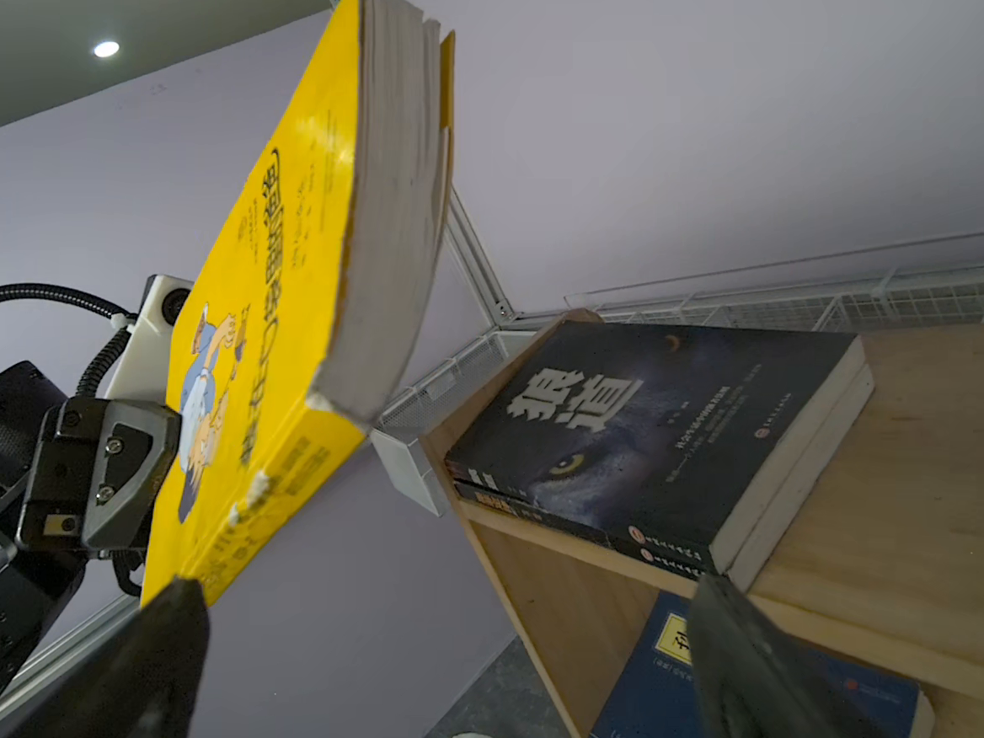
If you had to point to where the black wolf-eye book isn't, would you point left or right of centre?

left

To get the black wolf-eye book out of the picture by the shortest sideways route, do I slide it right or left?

right

